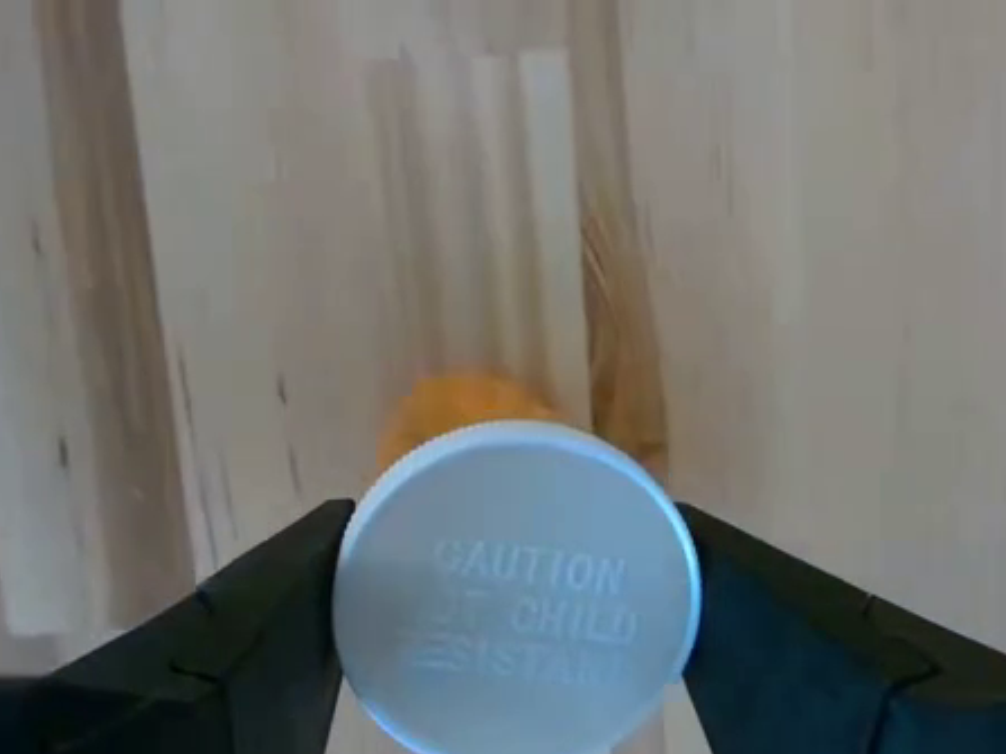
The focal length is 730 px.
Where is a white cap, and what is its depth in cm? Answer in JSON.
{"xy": [521, 588], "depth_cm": 8.4}
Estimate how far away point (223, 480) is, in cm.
16.3
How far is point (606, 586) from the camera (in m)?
0.09
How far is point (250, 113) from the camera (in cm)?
15.1
